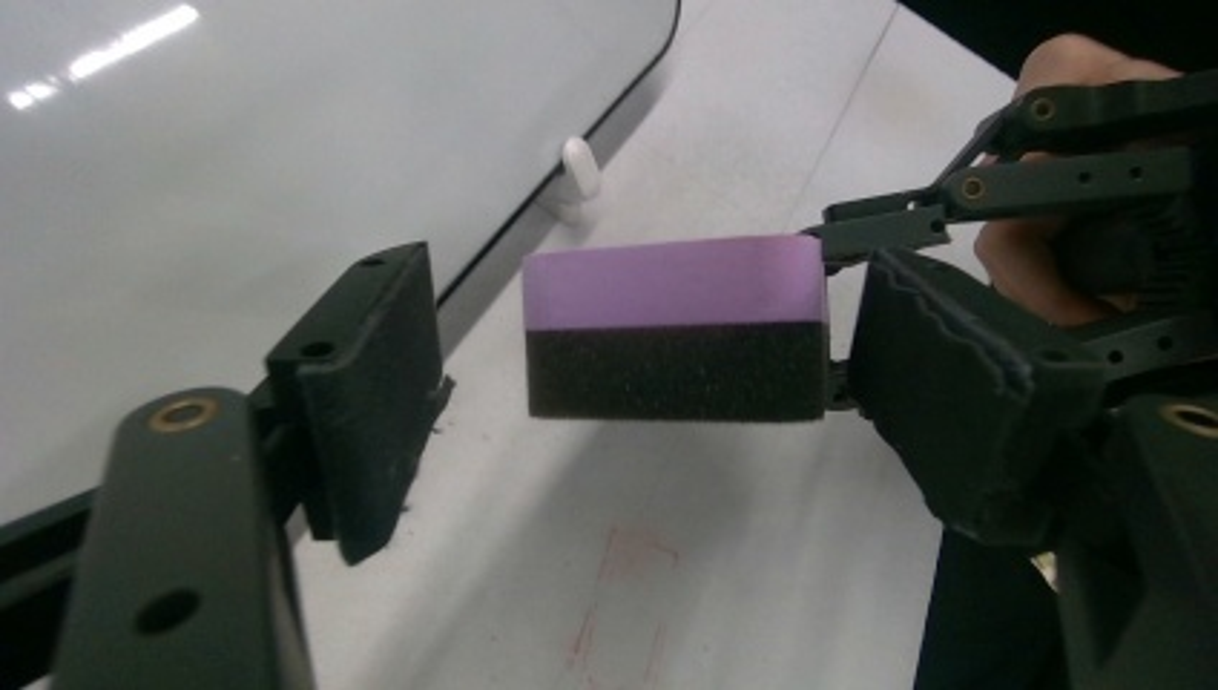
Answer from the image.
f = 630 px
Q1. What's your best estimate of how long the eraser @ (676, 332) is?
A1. 2 in

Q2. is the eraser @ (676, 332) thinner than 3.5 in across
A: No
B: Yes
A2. B

